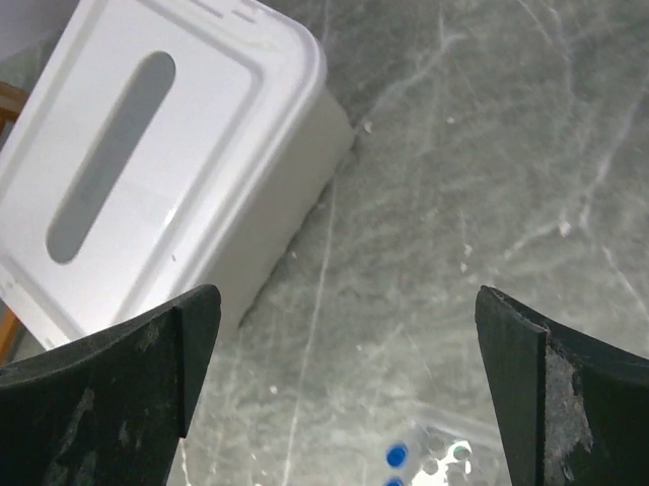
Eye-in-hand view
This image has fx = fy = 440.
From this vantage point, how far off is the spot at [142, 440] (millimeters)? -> 104 millimeters
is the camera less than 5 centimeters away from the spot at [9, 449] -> no
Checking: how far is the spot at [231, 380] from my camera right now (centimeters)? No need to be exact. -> 45 centimeters
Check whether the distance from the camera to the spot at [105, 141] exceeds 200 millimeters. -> yes
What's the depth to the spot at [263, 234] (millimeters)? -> 342 millimeters
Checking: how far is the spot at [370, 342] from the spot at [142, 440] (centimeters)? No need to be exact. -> 30 centimeters
